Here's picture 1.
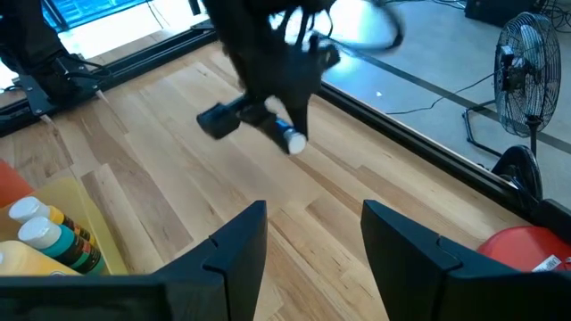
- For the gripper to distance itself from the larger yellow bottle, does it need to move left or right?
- right
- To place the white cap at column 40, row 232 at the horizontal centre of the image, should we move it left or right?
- right
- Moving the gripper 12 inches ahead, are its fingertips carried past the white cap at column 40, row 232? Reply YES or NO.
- YES
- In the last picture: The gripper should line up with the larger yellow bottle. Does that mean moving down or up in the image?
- down
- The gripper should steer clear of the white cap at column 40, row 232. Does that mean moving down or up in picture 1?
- up
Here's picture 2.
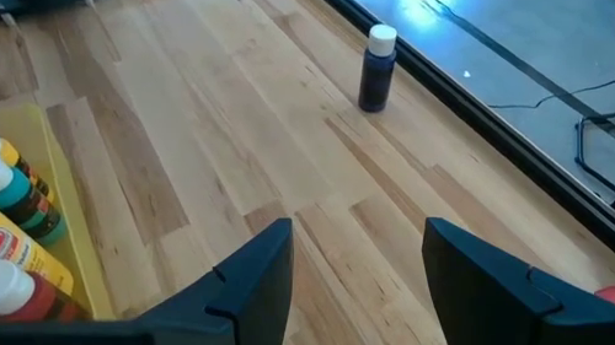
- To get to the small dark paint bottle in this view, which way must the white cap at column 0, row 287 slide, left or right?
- right
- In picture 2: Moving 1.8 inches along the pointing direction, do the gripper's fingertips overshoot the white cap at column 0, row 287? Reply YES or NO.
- NO
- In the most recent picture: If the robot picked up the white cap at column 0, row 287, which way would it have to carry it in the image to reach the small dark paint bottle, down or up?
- up
